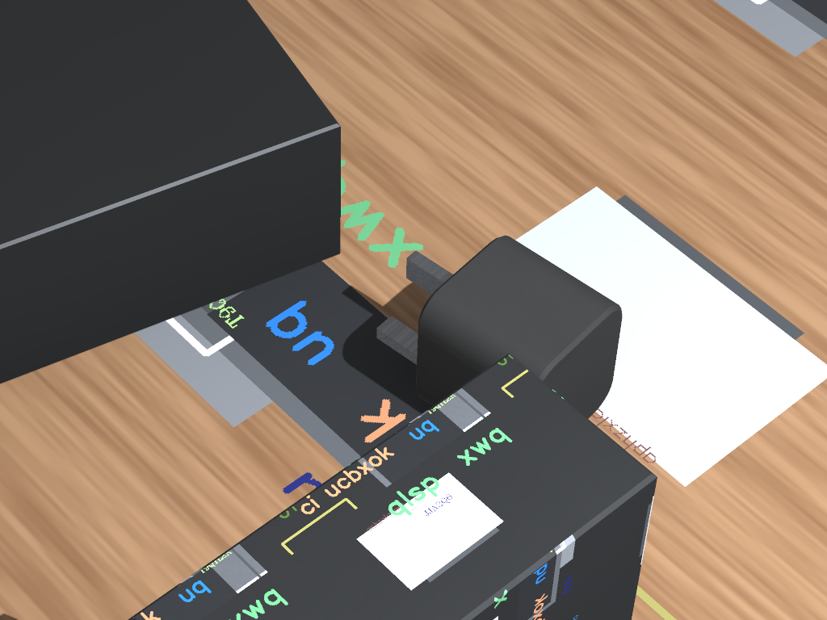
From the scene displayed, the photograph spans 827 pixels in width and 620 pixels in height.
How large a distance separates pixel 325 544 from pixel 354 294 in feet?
0.900

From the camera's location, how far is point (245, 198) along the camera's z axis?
612 mm

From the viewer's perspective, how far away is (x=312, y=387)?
2.029ft

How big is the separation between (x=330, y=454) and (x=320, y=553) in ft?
0.767

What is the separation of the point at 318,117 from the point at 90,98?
6.4 centimetres

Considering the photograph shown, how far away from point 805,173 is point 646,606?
0.169m

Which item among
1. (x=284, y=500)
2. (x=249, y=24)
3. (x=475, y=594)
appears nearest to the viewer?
(x=475, y=594)

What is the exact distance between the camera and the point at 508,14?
2.372 feet

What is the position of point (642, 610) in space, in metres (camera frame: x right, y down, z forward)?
(0.059, 0.078, 0.573)

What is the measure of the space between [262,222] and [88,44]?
0.072m

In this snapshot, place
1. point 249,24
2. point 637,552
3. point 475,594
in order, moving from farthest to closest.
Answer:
1. point 249,24
2. point 637,552
3. point 475,594

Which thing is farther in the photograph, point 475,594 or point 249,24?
point 249,24

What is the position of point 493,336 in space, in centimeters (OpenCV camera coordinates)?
(2.1, 0.7, 57.6)

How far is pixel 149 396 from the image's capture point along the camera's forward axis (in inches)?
24.20

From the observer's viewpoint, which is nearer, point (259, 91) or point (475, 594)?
point (475, 594)

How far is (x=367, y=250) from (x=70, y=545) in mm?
132

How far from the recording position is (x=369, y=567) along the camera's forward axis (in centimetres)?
36.8

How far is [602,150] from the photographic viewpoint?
68.3cm

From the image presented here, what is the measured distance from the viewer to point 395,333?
24.15 inches

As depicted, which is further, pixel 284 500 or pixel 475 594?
pixel 284 500

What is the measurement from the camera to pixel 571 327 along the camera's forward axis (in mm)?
578

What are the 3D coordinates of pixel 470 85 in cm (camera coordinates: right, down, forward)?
(1.8, -7.1, 70.0)

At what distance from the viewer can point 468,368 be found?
0.583 metres
